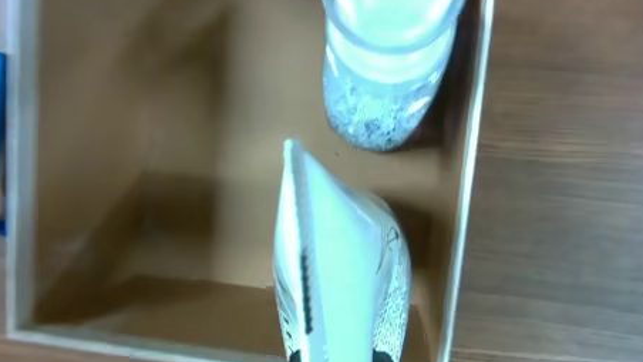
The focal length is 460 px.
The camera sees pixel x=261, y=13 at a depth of 28.3 centimetres.
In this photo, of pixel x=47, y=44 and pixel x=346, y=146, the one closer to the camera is pixel x=47, y=44.
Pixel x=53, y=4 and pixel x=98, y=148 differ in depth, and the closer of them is pixel x=53, y=4.
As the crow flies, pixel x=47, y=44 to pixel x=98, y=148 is 6.1 centimetres.
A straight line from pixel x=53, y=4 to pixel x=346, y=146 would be 15.8 centimetres long.
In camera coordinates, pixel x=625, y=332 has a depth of 26.3 centimetres.
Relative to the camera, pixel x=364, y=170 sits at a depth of 27.8 centimetres.
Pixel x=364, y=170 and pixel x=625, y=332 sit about 18.7 centimetres from each other.
